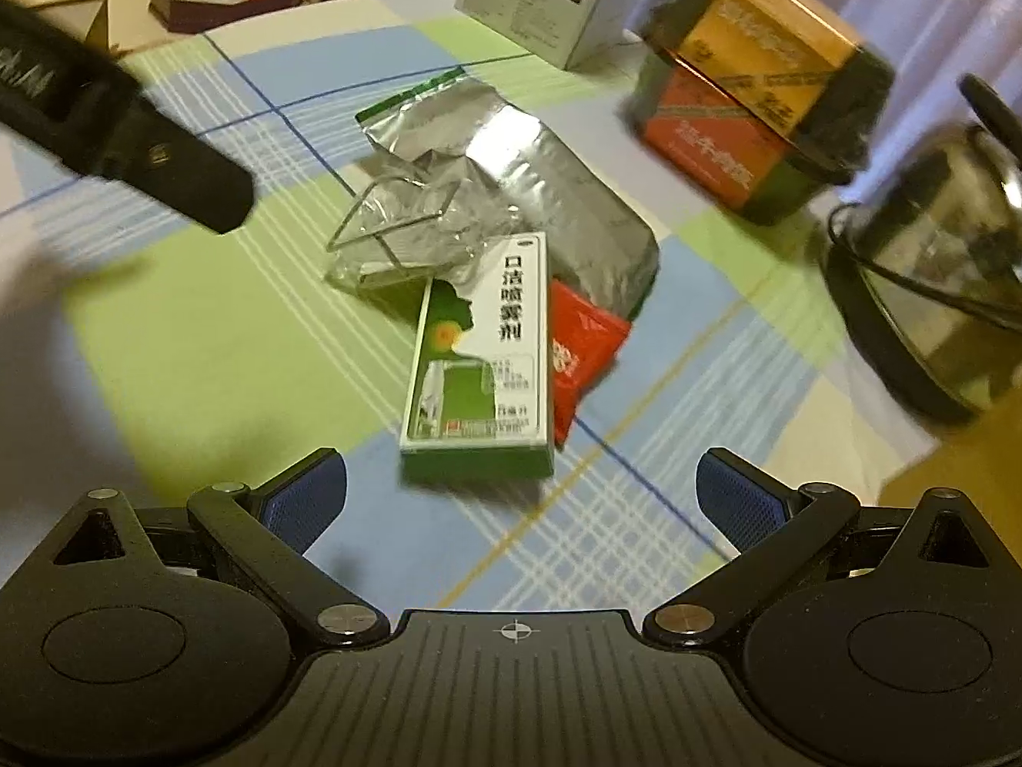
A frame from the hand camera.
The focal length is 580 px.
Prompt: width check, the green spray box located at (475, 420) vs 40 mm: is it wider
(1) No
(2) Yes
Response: (2) Yes

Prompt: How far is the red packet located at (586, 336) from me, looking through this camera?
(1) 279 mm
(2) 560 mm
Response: (1) 279 mm

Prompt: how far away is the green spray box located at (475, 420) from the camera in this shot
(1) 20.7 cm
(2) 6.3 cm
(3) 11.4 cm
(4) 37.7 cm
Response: (1) 20.7 cm

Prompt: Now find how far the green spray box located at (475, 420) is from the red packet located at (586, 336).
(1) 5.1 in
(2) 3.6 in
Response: (2) 3.6 in

